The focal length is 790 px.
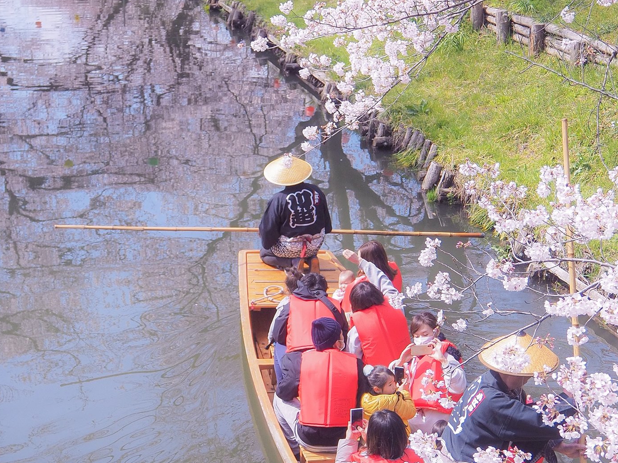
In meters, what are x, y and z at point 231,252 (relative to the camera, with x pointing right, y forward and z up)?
(-0.92, 9.34, -0.25)

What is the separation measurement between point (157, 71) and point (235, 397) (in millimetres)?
10420

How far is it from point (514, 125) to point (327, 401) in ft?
21.3

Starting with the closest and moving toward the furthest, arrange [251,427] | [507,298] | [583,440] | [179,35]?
[583,440] < [251,427] < [507,298] < [179,35]

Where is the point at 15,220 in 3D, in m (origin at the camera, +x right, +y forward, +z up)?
(-3.70, 9.96, 0.14)

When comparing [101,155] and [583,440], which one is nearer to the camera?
[583,440]

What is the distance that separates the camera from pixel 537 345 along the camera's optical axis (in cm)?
402

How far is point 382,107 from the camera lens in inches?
461

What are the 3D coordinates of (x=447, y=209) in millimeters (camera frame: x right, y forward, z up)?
(1797, 10297, 290)

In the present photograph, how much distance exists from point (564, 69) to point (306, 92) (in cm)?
554

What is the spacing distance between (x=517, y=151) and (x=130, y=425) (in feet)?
20.3

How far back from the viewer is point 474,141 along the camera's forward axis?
1063 centimetres

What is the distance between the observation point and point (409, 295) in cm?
559

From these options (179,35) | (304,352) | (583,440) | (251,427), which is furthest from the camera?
(179,35)

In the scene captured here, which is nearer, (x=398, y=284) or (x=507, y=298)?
(x=398, y=284)

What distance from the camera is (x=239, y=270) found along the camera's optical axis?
26.2 ft

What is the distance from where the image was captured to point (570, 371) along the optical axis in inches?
142

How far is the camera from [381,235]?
9.66 metres

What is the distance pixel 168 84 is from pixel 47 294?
24.9 feet

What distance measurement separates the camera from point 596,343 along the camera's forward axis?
7.52 m

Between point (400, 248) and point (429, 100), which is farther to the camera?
point (429, 100)

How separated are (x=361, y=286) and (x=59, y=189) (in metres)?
6.50

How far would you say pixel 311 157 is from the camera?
1214cm
